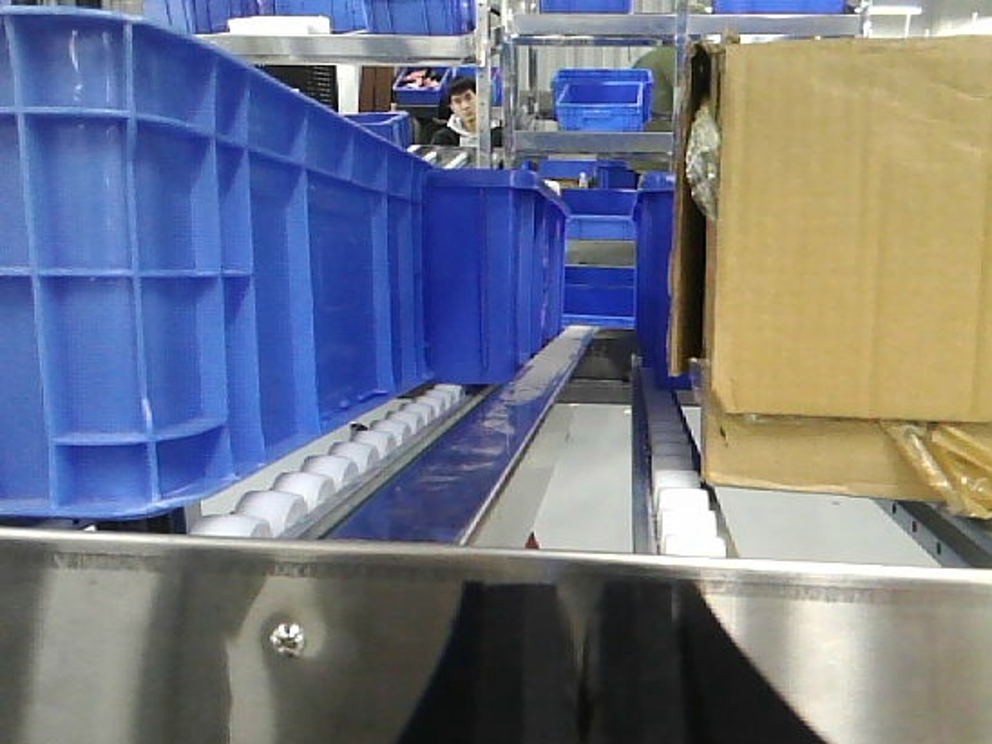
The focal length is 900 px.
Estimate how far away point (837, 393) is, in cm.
38.2
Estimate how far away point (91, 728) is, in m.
0.235
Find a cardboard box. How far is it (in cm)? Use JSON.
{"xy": [924, 238], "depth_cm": 37.1}
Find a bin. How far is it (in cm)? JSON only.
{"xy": [181, 256], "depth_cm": 32.8}
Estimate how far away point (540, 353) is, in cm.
84.4
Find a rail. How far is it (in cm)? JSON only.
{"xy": [580, 565], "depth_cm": 24.5}
